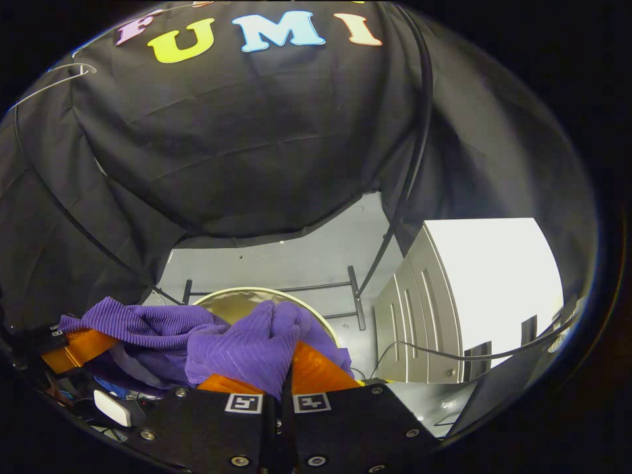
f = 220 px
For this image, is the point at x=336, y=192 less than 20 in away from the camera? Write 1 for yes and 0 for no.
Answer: 0
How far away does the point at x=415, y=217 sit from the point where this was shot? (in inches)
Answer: 43.0
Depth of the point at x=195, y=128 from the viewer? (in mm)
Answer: 695
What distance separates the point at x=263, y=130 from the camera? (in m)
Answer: 0.786
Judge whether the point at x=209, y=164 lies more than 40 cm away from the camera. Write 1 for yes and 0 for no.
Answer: 1
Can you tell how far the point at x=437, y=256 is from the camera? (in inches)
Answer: 14.7
